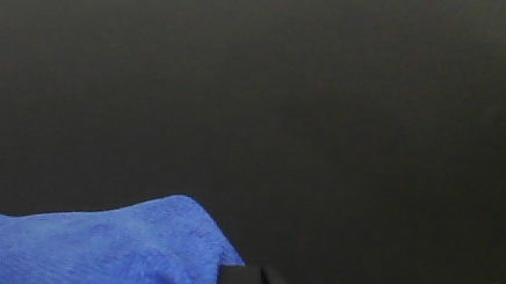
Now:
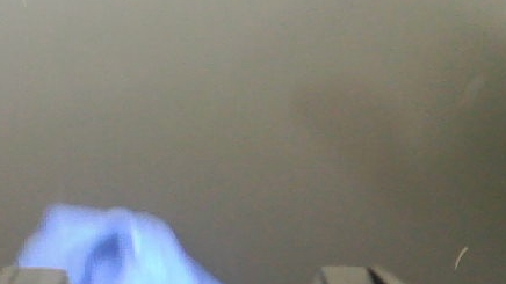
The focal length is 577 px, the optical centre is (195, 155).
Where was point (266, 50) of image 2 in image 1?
[257, 53]
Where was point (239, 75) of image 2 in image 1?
[225, 76]
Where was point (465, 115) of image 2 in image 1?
[482, 143]
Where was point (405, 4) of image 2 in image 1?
[411, 24]
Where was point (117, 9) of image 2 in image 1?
out of view
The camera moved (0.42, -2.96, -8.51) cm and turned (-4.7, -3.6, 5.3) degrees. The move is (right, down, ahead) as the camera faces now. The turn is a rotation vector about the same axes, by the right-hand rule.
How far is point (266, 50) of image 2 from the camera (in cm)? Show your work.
Match in image 1: (257, 53)
Lens distortion: small
Corrected for the turn = (257, 53) rotated by (4.7, 3.6, -5.3) degrees = (283, -5)
Disparity in y = -5 − 50 = -55 px
Pixels from centre = -5 − 155 = -160 px
Depth = (focal length × move down − pixels from centre × move ahead) ÷ disparity = (577 × (-2.96) − (-160) × (-8.51)) ÷ (-55) = (-1707.92 − 1361.6) ÷ (-55) = -3069.52 ÷ (-55) = 55.8 cm
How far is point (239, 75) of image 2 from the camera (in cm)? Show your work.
Match in image 1: (225, 76)
Lens distortion: small
Corrected for the turn = (225, 76) rotated by (4.7, 3.6, -5.3) degrees = (252, 22)
Disparity in y = 22 − 75 = -53 px
Pixels from centre = 22 − 155 = -133 px
Depth = (focal length × move down − pixels from centre × move ahead) ÷ disparity = (577 × (-2.96) − (-133) × (-8.51)) ÷ (-53) = (-1707.92 − 1131.83) ÷ (-53) = -2839.75 ÷ (-53) = 53.6 cm
